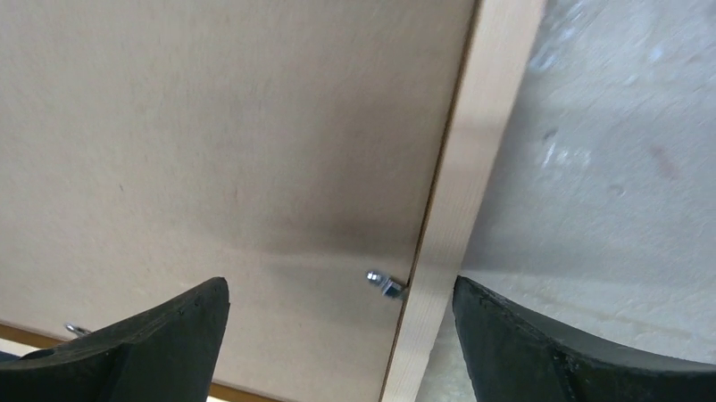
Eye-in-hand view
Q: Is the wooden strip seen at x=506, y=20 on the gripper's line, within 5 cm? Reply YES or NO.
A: NO
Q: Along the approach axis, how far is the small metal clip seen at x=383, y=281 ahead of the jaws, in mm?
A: 13 mm ahead.
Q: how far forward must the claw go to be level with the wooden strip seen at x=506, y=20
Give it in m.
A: Roughly 0.027 m ahead of the tips.
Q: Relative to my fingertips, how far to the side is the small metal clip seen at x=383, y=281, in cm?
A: It's 1.9 cm right.
